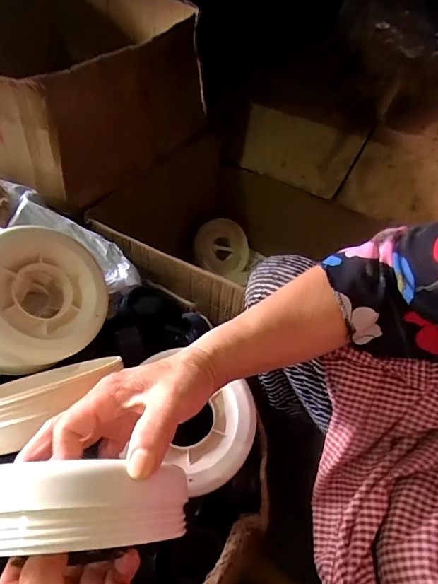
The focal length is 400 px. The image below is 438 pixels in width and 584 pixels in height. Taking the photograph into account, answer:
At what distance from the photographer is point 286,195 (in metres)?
0.947

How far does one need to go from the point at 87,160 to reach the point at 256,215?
446mm

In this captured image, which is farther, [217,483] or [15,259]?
[15,259]

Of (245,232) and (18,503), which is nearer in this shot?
(18,503)

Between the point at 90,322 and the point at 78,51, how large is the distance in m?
1.061

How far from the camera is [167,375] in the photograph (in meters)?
0.285

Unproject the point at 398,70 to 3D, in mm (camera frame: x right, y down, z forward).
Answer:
(371, -457, 825)

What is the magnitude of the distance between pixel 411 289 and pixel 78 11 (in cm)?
121.9

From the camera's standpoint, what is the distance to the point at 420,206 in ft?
2.783

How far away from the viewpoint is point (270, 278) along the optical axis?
44.0 cm

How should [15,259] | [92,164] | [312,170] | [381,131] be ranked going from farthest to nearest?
1. [312,170]
2. [381,131]
3. [92,164]
4. [15,259]

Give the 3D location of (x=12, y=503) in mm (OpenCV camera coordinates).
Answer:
(-111, 113, 214)

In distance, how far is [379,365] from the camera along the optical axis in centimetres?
39.7

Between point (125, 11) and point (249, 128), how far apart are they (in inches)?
17.05

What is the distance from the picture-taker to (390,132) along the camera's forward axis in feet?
2.894

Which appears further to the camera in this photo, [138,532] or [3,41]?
[3,41]

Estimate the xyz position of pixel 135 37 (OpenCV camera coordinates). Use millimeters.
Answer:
(-228, -693, 1087)

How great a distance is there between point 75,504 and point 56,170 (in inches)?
23.01

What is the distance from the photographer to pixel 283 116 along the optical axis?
0.933 m

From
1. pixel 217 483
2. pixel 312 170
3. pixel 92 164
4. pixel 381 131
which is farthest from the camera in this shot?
pixel 312 170

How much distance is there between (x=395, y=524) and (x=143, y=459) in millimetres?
242

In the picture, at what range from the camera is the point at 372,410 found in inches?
15.53

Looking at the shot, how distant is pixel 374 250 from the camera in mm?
375
